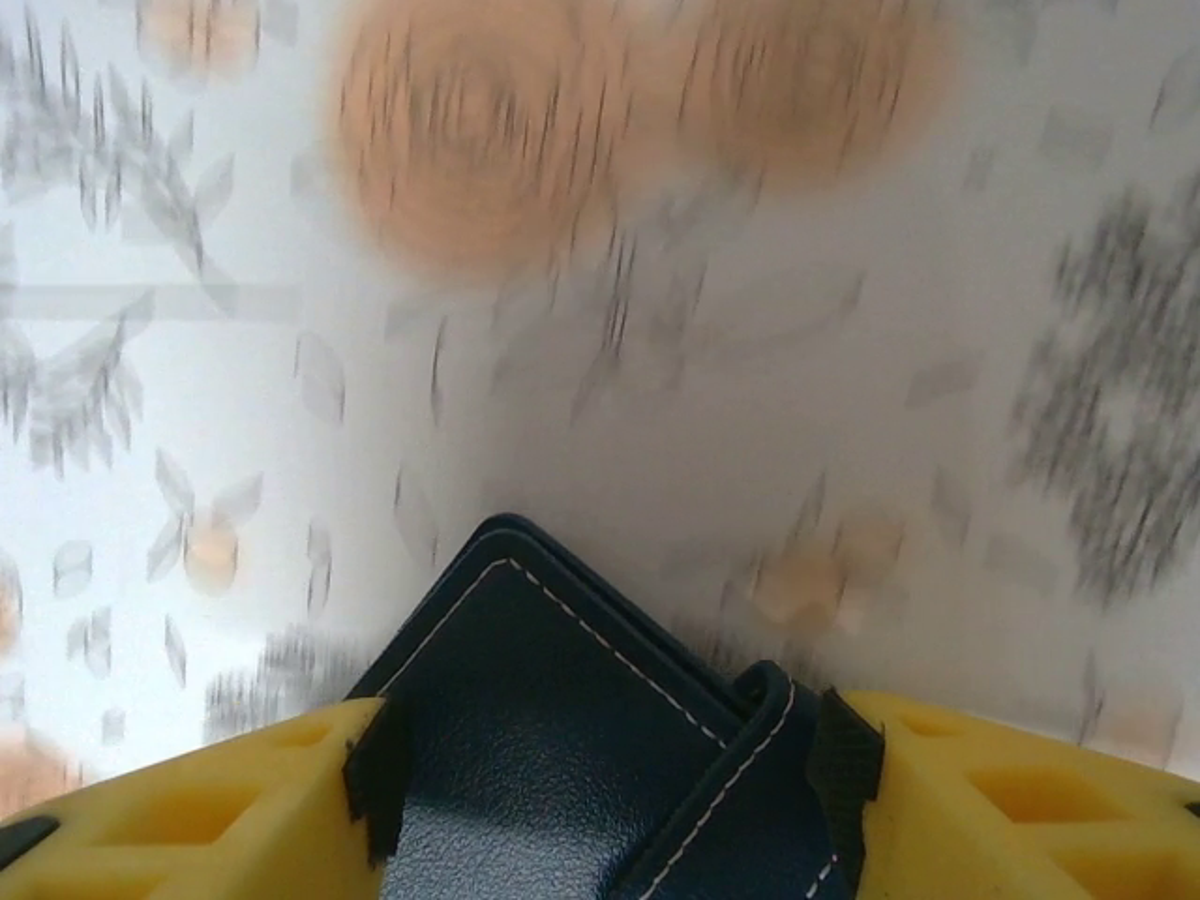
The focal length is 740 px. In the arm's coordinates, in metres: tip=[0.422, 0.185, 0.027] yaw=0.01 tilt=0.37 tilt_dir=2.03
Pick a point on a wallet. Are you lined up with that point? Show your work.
Wallet: pixel (589, 764)
Going straight down, the gripper lands at: (619, 713)
Offset right in the picture ≈ -0.004 m
Offset up in the picture ≈ -0.008 m
Picture right, in the arm's axes = (cos(yaw), sin(yaw)) = (cos(0.01), sin(0.01)) = (1.000, 0.010)
Picture up, in the arm's axes = (-sin(yaw), cos(yaw)) = (-0.010, 1.000)
Move = offset right × picture right + offset up × picture up = -0.004 × (1.000, 0.010) + (-0.008) × (-0.010, 1.000) = (-0.004, -0.008) m
Goal = tip + move = (0.422, 0.185) + (-0.004, -0.008) = (0.418, 0.177) m
Distance to move = √((-0.004)² + (-0.008)²) = 0.009 m
Lined up (within 0.02 m)? 0.009 < 0.02, so yes
